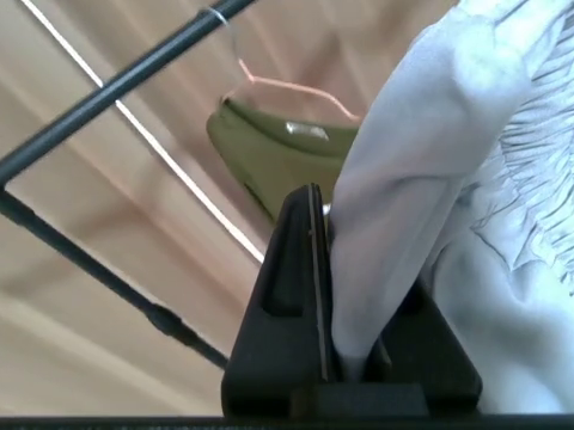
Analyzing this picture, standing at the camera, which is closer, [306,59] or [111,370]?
[306,59]

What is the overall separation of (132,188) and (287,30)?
382 millimetres

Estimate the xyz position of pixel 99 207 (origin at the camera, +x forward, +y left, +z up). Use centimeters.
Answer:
(69.2, 33.1, 1.4)

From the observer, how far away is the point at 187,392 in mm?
1065

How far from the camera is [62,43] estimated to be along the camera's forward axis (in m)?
0.550

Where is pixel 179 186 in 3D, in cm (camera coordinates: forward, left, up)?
(72.9, 20.0, 5.2)

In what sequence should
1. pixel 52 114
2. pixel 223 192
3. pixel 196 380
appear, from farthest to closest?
pixel 196 380 > pixel 223 192 > pixel 52 114

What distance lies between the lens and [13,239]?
663mm

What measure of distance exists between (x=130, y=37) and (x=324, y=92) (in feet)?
1.098

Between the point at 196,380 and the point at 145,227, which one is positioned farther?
the point at 196,380

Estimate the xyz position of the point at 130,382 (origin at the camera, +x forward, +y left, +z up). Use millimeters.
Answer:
(972, 390, -420)

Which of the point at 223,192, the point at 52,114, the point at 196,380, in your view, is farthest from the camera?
the point at 196,380

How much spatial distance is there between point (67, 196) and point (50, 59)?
0.735 ft

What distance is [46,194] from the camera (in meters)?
0.652

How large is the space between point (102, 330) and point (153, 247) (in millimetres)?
241

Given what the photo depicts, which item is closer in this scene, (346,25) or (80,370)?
(346,25)

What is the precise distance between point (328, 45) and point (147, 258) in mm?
534

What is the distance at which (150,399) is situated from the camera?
103.5 cm

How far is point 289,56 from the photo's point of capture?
66.7 centimetres

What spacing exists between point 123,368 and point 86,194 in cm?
48.8

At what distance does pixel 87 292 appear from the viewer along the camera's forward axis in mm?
771

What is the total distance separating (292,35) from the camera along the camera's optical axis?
0.648 m

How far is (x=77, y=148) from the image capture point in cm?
61.8
